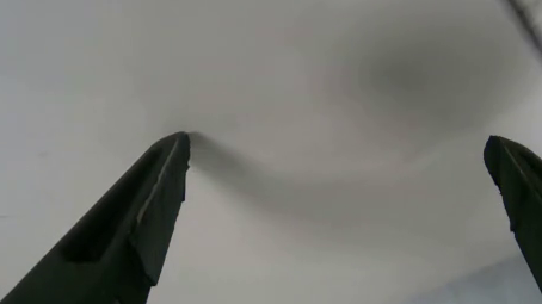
**Question:** The pale panel near column 288, row 49 is how far from the camera? [inches] No need to be exact. Digits only.
**Answer:** 5

**Question:** what depth is pixel column 472, row 6 at
[inches] No need to be exact. Digits only.
**Answer:** 5

**Question:** So is pixel column 351, row 78 further from the camera than 5 inches, would you say?
**Answer:** yep

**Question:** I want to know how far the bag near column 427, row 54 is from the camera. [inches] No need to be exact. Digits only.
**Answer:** no bag visible

